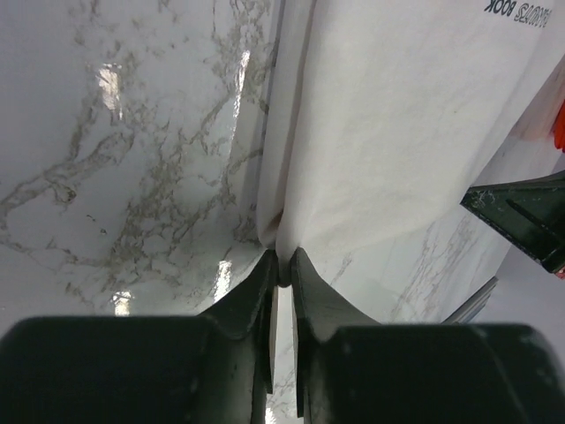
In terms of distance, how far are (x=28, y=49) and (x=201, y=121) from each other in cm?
4.5

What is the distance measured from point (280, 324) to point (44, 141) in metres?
0.15

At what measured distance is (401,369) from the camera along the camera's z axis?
0.03 meters

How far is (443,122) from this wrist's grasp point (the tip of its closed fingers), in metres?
0.11

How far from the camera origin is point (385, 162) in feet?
0.54

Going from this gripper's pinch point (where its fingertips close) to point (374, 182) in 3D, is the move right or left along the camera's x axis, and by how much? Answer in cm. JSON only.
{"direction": "right", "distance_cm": 4.4}

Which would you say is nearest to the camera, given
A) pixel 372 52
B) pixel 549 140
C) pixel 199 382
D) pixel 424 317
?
pixel 199 382

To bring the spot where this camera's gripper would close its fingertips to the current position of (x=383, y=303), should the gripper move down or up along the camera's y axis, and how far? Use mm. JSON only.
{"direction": "down", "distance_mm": 59}

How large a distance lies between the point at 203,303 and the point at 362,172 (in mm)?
90

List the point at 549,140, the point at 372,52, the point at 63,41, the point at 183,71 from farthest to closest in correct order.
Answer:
the point at 549,140 > the point at 372,52 > the point at 183,71 > the point at 63,41

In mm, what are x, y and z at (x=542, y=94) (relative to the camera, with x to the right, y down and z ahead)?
(253, -118, 339)

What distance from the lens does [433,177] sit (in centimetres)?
20.4

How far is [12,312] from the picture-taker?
9.3 cm

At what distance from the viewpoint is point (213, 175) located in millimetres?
118

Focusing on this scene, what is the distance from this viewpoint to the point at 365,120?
0.457 ft

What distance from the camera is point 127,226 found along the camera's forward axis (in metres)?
0.10

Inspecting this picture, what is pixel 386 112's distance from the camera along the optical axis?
0.14 meters

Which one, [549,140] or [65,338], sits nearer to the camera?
[65,338]

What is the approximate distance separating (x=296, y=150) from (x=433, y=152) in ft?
0.31

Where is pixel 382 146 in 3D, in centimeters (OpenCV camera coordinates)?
(4.3, -3.0, 15.6)

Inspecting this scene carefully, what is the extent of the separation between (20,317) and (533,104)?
0.42m

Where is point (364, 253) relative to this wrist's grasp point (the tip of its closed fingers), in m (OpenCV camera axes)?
(0.052, 0.008, 0.076)

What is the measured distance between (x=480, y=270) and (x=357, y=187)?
0.49 metres

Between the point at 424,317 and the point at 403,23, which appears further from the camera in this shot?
the point at 424,317

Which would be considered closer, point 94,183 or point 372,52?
point 94,183

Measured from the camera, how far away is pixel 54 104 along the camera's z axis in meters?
0.08

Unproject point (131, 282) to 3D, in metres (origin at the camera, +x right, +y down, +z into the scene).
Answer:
(-0.052, 0.023, 0.115)
